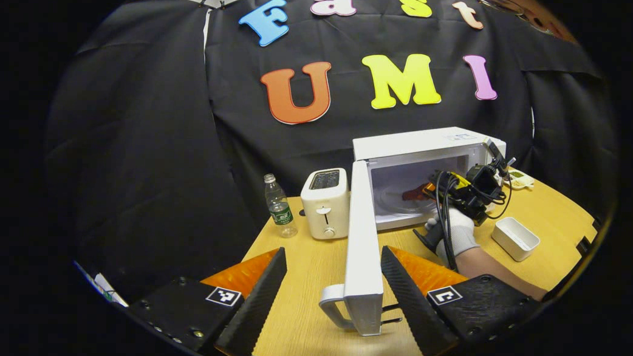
Say the depth of the open microwave door at x=362, y=236. No need to be exact.
Answer: 7 inches.
What's the distance from my viewpoint to the wooden desk at x=309, y=273? No need to be exact.
Answer: 15 inches.
What's the camera's distance to the toaster at x=326, y=203? No need to be exact.
Answer: 17 inches.
Tell me the distance from the viewpoint to the surface at x=297, y=135. No need to be exact.
Answer: 30 inches.
Which of the surface at x=453, y=84 and the plastic bottle at x=279, y=206 is the camera farther from?
Answer: The surface at x=453, y=84.
Please tell me the depth of the surface at x=364, y=71 as seen from the camera. No need to be exact.
Answer: 27 inches.
In terms of depth, which comes first from the camera: the surface at x=255, y=188 or the surface at x=206, y=245?
Answer: The surface at x=206, y=245.
